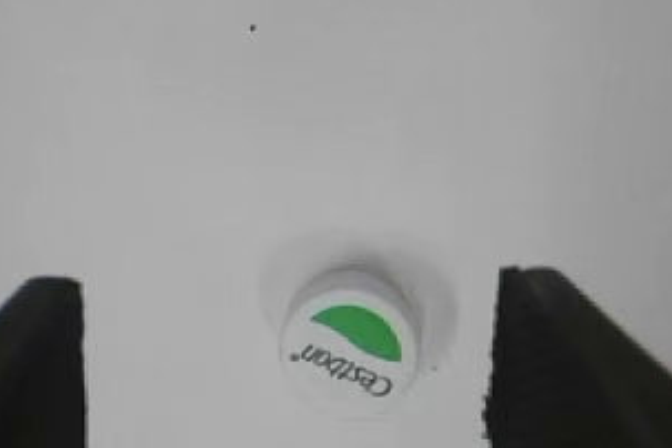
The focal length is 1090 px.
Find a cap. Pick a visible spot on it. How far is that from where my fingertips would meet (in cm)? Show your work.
Where the fingertips would meet: at (290, 354), depth ≈ 12.1 cm
Cap: at (351, 336), depth ≈ 23.8 cm
Forward = object depth - fingertip depth = 23.8 - 12.1 = 11.7 cm
Right of the fingertips ≈ 1.2 cm
Down from the fingertips ≈ 2.0 cm
Total distance = √(forward² + right² + down²) = √(11.7² + 1.2² + 2.0²) = 11.9 cm
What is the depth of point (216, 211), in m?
0.250
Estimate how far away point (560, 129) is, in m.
0.237
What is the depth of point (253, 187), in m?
0.248
